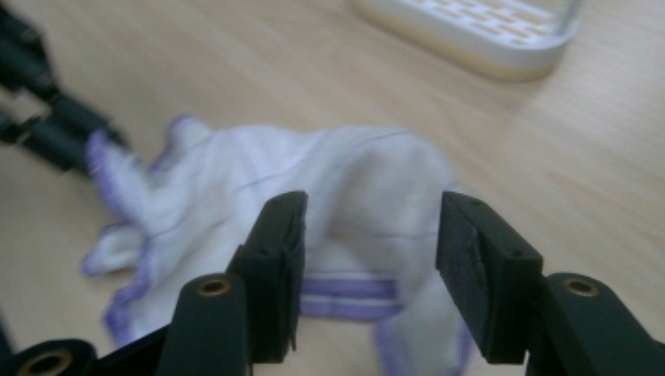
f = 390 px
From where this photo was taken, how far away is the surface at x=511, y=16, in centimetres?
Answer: 27.2 centimetres
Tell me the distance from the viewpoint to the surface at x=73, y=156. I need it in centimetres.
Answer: 19.1 centimetres
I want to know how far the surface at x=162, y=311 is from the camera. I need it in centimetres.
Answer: 17.5 centimetres
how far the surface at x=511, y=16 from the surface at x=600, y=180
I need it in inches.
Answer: 5.3 inches
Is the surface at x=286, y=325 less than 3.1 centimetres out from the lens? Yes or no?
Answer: no
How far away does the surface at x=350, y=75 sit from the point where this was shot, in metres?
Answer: 0.267 metres
